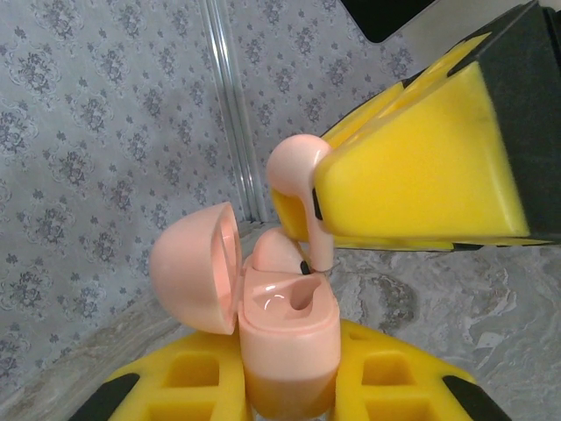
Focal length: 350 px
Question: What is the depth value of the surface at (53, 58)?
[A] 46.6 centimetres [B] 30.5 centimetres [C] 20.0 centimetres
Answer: A

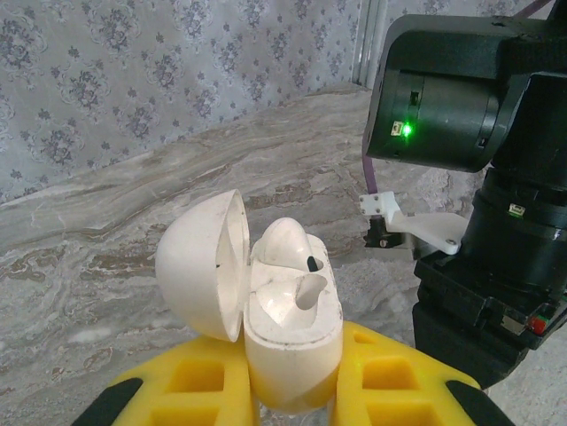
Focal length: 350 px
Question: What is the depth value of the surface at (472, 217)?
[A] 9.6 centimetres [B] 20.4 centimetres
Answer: B

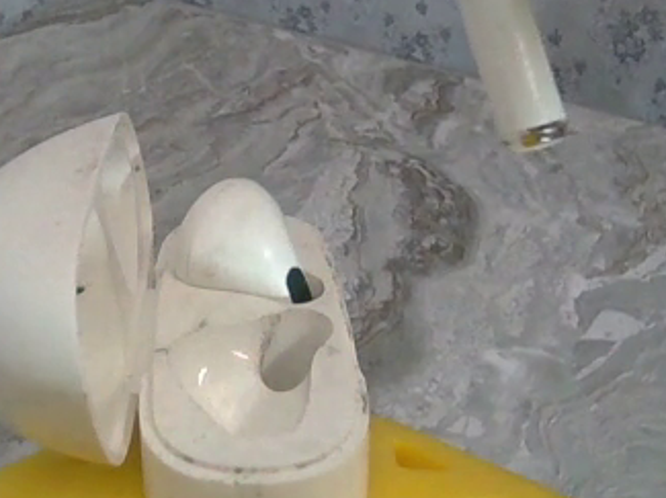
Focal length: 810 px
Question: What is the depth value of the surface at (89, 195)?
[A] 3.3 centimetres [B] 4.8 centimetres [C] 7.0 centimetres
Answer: C

